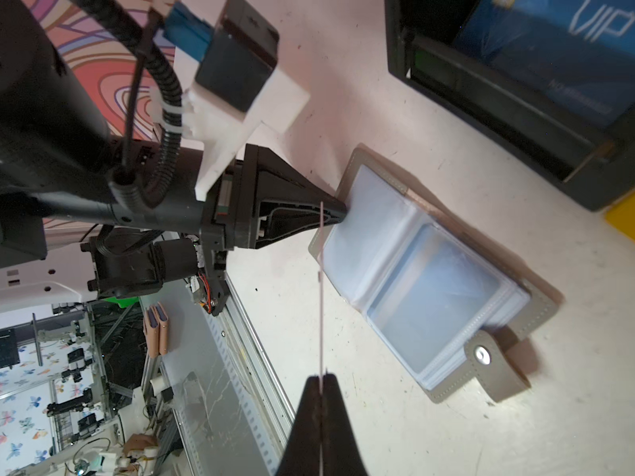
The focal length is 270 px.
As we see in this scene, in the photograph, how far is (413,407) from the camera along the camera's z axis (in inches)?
8.19

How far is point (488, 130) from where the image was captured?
12.2 cm

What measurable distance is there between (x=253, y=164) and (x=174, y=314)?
57.0cm

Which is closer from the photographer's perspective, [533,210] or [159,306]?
[533,210]

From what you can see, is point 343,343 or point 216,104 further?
point 343,343

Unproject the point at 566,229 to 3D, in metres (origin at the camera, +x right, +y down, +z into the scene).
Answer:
(0.127, -0.004, 0.132)

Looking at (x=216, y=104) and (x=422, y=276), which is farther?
(x=422, y=276)

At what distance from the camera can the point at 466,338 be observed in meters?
0.167

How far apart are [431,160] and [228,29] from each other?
0.437 feet

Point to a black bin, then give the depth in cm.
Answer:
(492, 103), 11.9 cm

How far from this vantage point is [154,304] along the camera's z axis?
75.2cm

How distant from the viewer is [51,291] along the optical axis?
0.311 meters

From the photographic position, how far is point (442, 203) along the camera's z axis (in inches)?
6.78

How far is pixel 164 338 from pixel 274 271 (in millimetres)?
515

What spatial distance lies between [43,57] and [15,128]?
0.029 metres

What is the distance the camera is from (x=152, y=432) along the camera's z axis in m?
0.830

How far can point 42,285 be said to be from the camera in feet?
0.998

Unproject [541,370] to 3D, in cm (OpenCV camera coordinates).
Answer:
(12.6, 7.0, 14.7)
